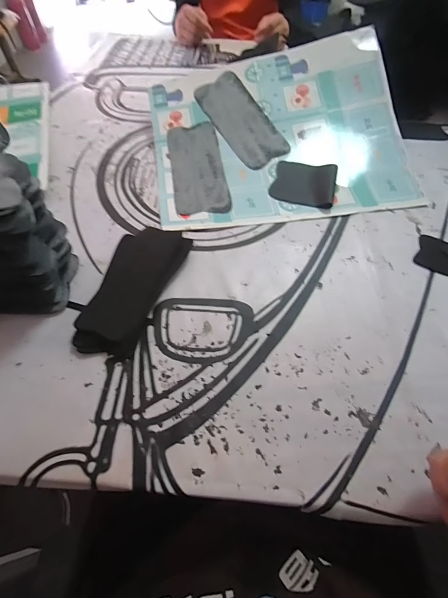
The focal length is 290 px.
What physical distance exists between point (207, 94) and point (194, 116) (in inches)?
2.42

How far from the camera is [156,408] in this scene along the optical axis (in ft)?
1.084

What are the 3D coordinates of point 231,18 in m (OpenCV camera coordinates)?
(0.031, -1.099, 1.152)

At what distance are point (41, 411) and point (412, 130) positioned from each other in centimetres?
90.0

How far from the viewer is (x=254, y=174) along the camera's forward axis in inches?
21.89

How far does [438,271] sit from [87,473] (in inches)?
21.31

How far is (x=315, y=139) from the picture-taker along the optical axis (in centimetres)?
58.6

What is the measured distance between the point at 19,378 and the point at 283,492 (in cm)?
31.8

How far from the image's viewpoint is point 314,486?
29.5cm

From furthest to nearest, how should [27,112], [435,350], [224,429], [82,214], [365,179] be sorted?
[27,112] > [365,179] > [82,214] > [435,350] > [224,429]

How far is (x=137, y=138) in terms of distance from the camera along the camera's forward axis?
607 millimetres

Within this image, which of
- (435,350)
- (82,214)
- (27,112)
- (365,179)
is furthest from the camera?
(27,112)

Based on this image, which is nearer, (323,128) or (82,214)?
(82,214)

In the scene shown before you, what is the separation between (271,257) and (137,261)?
0.667 ft

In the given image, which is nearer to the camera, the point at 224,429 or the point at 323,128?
the point at 224,429

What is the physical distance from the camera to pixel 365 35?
60.3 centimetres

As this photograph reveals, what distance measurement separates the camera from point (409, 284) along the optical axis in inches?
17.27

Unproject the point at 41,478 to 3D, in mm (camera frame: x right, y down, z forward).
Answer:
(-182, 179, 294)

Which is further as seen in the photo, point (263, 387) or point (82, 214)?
point (82, 214)

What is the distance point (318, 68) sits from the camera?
608mm

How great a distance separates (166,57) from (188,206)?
2.175 ft

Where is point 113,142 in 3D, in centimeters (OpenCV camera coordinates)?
(-22.8, -32.3, 60.8)

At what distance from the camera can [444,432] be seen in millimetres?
325
